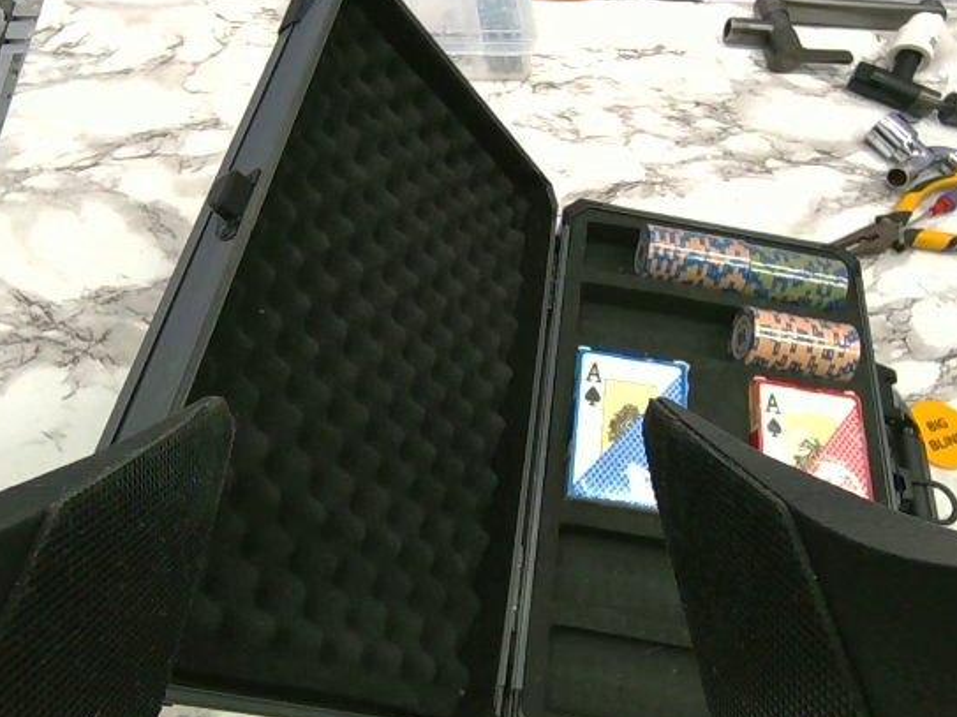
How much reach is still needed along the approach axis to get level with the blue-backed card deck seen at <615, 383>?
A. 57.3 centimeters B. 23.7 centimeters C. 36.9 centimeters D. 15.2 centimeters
D
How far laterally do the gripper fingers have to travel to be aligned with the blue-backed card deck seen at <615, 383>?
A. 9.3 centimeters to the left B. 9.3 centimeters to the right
B
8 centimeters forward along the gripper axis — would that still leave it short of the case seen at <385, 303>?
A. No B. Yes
B
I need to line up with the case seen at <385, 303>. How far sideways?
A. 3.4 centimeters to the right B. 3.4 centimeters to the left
B
